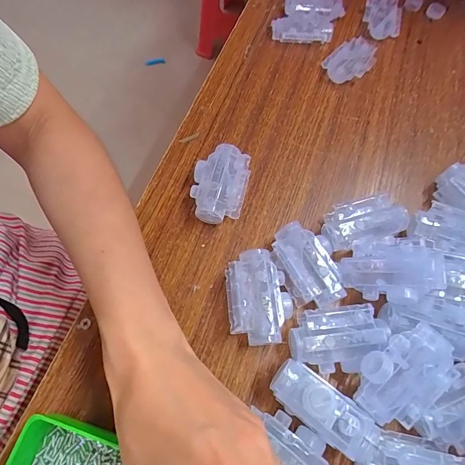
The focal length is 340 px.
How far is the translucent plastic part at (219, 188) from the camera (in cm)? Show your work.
Endpoints: (219, 144), (219, 223)
True size ≈ 6.9 cm
Size in the image = 223 - 144 = 79 px
Depth = focal length × true size / size in the image = 340 × 6.9 / 79 = 29.7 cm
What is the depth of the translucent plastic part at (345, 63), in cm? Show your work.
Endpoints: (330, 80), (372, 43)
True size ≈ 6.4 cm
Size in the image = √((372 - 330)² + (80 - 43)²) = 56 px
Depth = focal length × true size / size in the image = 340 × 6.4 / 56 = 38.9 cm
